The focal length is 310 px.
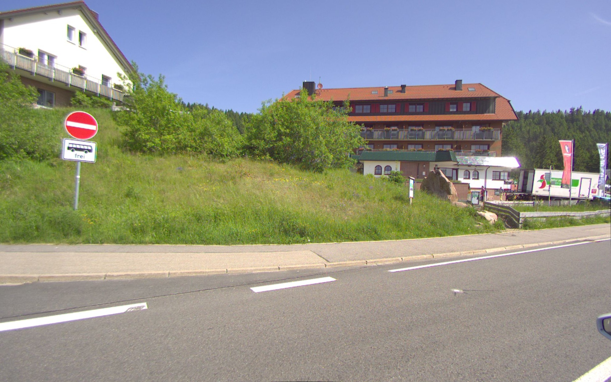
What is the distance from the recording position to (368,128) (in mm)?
46961

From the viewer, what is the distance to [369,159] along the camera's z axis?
42425 millimetres

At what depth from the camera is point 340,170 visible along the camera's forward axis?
64.6 ft

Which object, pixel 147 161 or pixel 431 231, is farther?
pixel 147 161

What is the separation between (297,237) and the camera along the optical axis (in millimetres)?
8635

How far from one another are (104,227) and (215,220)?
9.11ft

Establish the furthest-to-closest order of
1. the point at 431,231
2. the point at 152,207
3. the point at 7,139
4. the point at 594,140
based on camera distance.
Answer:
the point at 594,140 → the point at 7,139 → the point at 431,231 → the point at 152,207

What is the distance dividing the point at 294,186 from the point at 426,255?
7.97 m

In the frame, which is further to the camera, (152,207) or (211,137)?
(211,137)

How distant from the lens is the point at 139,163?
14.1m

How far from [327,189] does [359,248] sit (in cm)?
674

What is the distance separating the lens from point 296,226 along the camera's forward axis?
30.2 feet

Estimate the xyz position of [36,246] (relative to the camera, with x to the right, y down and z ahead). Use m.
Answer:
(-6.66, 1.24, 7.69)

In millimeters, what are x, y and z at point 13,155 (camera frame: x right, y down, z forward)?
(-11129, -1374, 11840)

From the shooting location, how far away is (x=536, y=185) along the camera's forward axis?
32.9 meters

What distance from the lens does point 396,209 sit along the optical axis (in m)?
11.4

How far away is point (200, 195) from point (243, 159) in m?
6.44

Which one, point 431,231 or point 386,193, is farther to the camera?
point 386,193

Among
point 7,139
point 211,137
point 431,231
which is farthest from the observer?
point 211,137

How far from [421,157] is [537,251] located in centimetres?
3335

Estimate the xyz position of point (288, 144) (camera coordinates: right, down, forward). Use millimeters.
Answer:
(-1270, -3067, 20356)

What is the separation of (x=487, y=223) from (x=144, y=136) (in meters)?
16.7

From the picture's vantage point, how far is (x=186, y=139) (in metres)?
17.1
